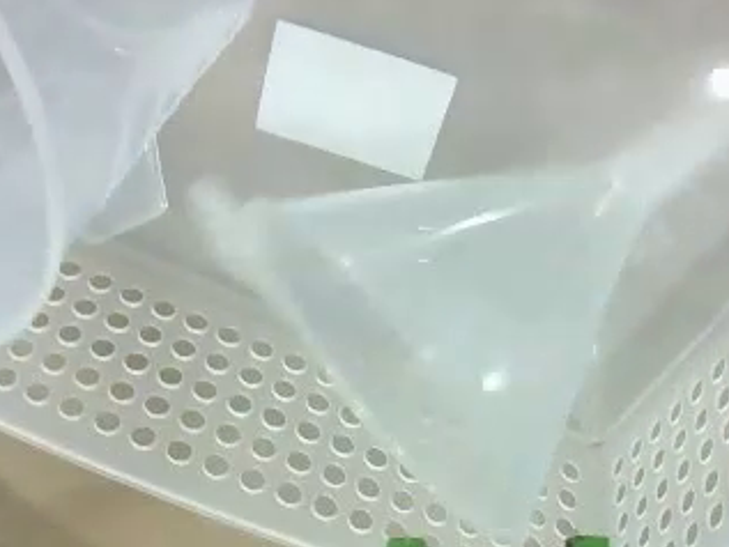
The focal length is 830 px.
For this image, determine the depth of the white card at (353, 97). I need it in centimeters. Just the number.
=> 22.2
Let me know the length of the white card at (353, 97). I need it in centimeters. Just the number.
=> 5.2
